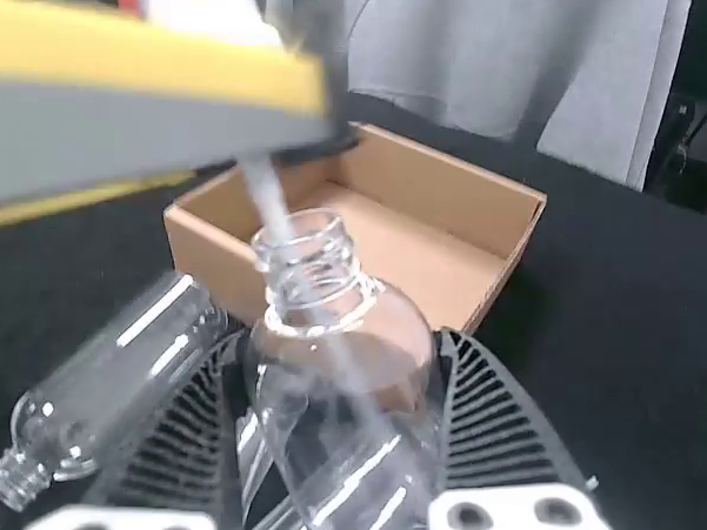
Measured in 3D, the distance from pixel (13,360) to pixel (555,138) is 52.8 cm.
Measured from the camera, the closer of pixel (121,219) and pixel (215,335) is pixel (215,335).
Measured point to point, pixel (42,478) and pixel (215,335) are 9.2 cm apart.
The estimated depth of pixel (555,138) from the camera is 57.5 cm.
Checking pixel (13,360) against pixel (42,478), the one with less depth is pixel (42,478).
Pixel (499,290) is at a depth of 30.0 cm.
